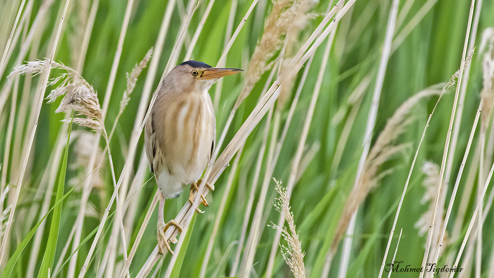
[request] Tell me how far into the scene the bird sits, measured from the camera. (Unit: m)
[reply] 0.720
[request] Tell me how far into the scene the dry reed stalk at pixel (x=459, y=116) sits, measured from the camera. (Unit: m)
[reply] 0.678
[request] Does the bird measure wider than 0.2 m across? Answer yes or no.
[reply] no
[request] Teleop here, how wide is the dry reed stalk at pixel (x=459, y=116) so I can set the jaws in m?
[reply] 0.005
